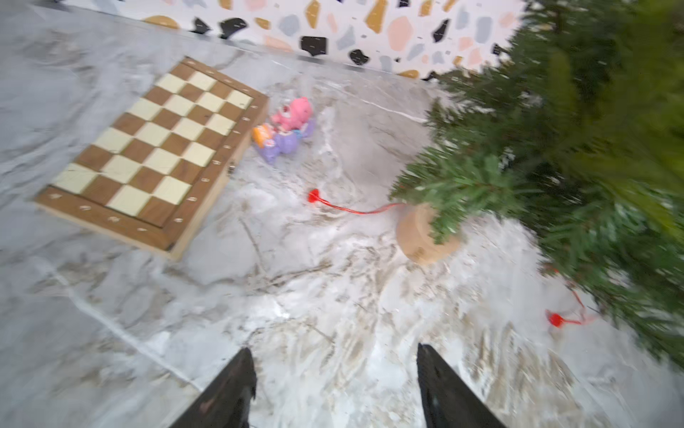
- pixel (438,394) z distance from camera: 7.4 centimetres
- pixel (116,278) z distance from camera: 23.0 centimetres
- pixel (482,280) z distance from camera: 36.8 centimetres
- pixel (173,356) z distance from camera: 22.0 centimetres
